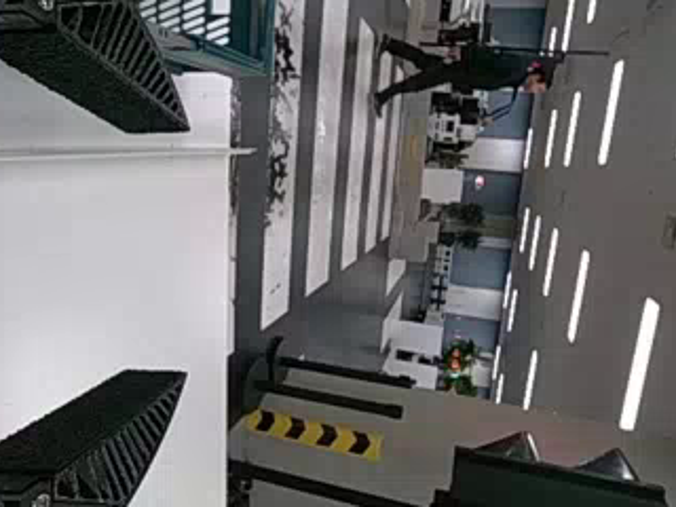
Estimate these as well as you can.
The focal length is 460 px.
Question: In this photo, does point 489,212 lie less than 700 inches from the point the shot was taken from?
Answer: yes

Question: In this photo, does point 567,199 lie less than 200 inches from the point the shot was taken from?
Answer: no

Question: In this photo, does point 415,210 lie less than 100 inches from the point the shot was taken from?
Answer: no

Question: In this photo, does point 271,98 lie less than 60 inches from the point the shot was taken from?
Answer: no

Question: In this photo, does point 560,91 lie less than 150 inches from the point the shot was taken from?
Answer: no

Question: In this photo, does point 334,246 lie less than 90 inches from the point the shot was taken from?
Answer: no

